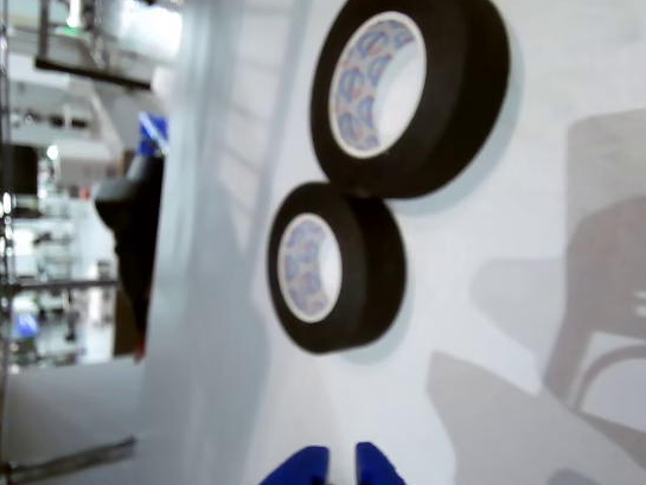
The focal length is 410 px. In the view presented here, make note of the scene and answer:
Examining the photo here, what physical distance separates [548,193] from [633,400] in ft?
0.19

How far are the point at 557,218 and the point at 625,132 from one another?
0.090 ft

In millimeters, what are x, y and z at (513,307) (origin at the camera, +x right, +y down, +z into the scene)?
(61, 21, 130)

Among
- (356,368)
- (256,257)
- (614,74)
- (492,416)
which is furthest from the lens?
(256,257)

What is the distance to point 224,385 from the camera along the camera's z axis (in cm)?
37.4

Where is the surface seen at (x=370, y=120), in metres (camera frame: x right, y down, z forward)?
(0.020, -0.052, 0.175)

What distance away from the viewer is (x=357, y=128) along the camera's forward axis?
0.17 m

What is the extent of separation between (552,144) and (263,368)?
0.800 ft

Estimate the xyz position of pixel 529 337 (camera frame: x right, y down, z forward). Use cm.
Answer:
(6.4, 3.0, 12.7)

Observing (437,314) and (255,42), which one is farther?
(255,42)

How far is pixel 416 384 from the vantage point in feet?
0.56

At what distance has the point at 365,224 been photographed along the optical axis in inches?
6.58

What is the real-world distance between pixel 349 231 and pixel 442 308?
0.05 metres

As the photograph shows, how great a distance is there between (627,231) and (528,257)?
28mm

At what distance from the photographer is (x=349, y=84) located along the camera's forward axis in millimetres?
171

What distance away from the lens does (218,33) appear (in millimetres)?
318

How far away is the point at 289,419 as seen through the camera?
0.884 ft

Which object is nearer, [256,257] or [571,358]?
[571,358]

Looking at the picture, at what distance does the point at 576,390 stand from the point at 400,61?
129mm

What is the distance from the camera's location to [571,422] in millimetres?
118

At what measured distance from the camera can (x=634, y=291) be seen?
0.333 feet

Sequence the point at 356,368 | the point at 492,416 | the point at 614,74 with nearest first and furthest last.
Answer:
the point at 614,74
the point at 492,416
the point at 356,368

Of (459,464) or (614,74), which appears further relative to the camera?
(459,464)
